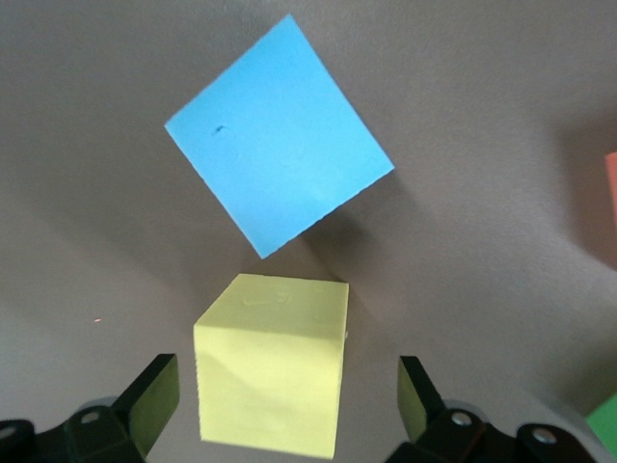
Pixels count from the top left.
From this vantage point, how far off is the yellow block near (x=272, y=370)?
15.5 centimetres.
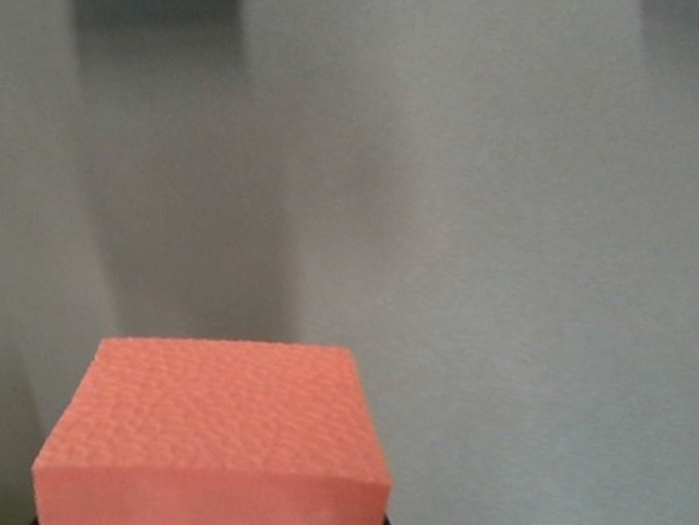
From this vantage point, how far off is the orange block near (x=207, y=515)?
11.5 centimetres.
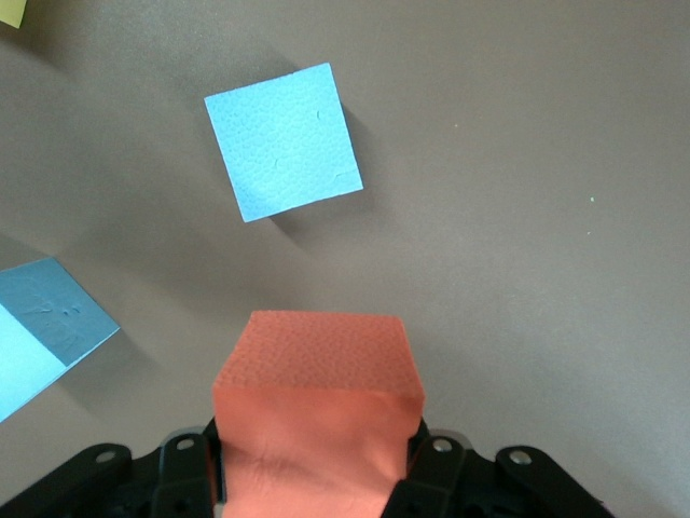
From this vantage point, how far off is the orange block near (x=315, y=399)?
11.9 centimetres.
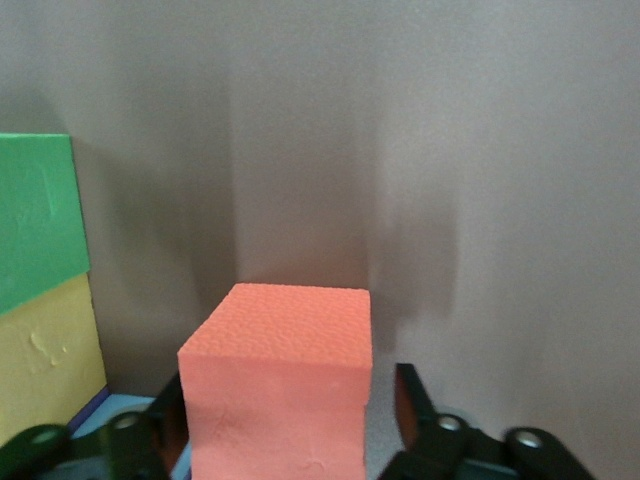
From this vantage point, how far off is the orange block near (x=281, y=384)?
11.2 centimetres.
